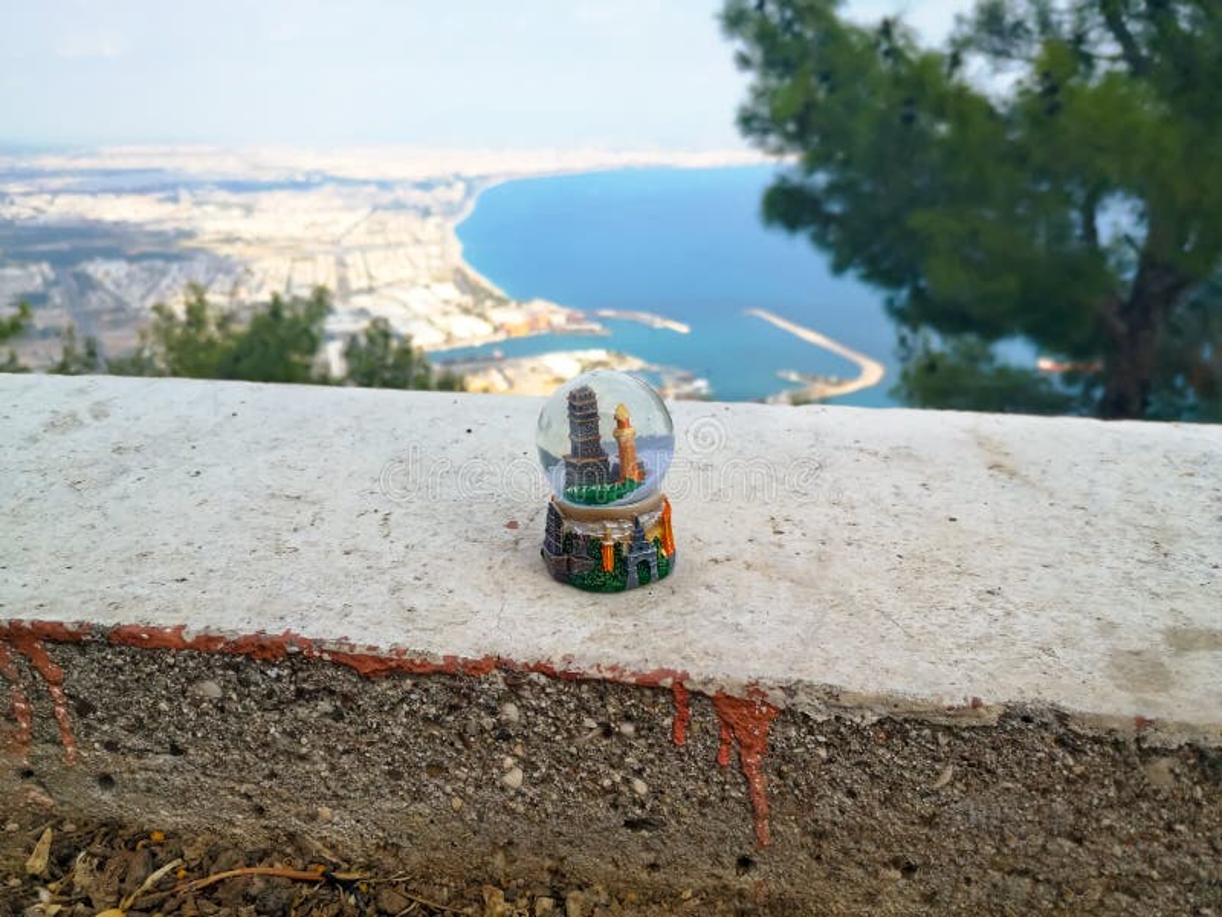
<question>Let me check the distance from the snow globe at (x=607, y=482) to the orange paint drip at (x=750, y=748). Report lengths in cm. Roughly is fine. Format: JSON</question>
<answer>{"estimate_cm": 9}</answer>
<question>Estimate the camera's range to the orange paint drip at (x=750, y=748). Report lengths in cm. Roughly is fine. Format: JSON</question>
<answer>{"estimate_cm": 38}</answer>
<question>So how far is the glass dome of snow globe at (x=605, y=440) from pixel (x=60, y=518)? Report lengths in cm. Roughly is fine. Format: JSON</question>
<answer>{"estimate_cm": 19}</answer>
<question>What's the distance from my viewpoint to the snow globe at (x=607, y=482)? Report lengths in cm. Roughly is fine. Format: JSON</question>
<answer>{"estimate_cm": 40}</answer>
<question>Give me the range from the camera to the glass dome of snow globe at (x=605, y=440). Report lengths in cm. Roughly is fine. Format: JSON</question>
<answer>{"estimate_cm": 39}</answer>
